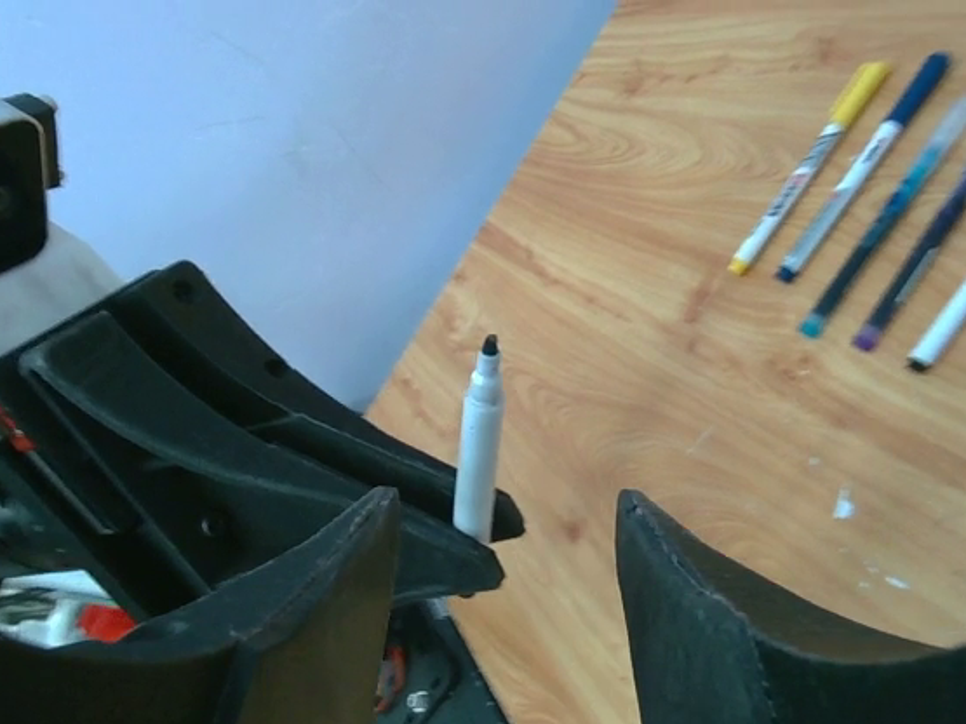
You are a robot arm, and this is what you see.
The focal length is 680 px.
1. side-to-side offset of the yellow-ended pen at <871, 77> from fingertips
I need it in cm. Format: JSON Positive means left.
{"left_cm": -21.4}
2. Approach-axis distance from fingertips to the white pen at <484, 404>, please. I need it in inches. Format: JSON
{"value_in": 0.6}
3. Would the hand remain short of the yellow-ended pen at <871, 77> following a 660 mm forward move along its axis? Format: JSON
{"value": false}
